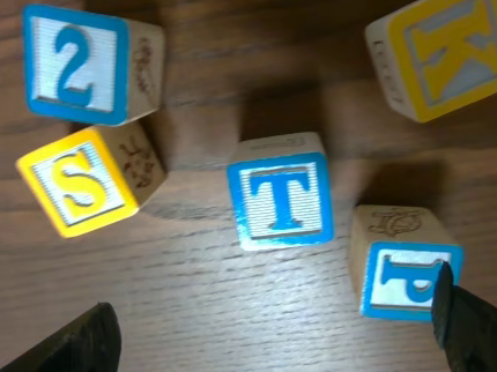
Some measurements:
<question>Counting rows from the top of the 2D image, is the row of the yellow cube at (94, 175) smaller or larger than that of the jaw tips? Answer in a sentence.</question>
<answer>The row number is smaller for the yellow cube at (94, 175).</answer>
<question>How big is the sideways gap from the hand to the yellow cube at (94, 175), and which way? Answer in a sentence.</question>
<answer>Centering the tool tip on the yellow cube at (94, 175) calls for a sideways translation of 5.3 cm left.</answer>
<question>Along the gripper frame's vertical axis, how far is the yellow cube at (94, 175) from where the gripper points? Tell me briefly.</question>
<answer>The gripper should go 2.8 cm up.</answer>
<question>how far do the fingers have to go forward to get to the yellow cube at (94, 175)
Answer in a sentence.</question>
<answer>In the pointing direction, the distance still to close between the jaws and the yellow cube at (94, 175) is 3.3 cm.</answer>
